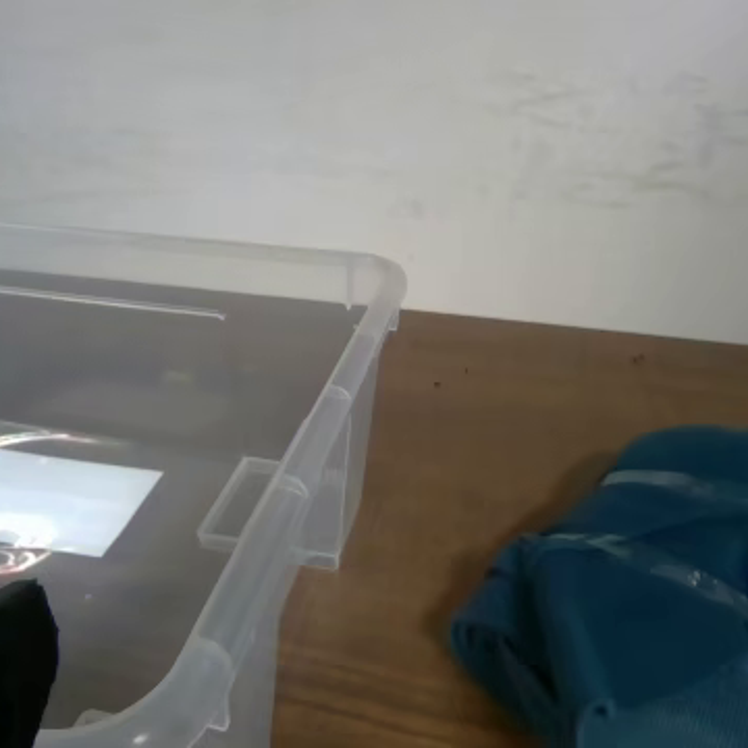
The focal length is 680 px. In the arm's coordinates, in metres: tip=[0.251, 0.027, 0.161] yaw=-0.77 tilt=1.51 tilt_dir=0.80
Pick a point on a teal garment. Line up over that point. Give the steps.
Teal garment: pixel (697, 582)
Where the gripper would land: below the image
Offset right in the image ≈ 0.126 m
Offset up in the image ≈ 0.125 m
Image right, in the arm's axes = (cos(yaw), sin(yaw)) = (cos(-0.77), sin(-0.77)) = (0.718, -0.696)
Image up, in the arm's axes = (-sin(yaw), cos(yaw)) = (0.696, 0.718)
Move = offset right × image right + offset up × image up = 0.126 × (0.718, -0.696) + 0.125 × (0.696, 0.718) = (0.177, 0.002) m
New position = tip + move = (0.251, 0.027) + (0.177, 0.002) = (0.428, 0.029) m
Length of the move = √(0.177² + 0.002²) = 0.177 m
Lined up before the move (within 0.02 m)? 0.177 ≥ 0.02, so no
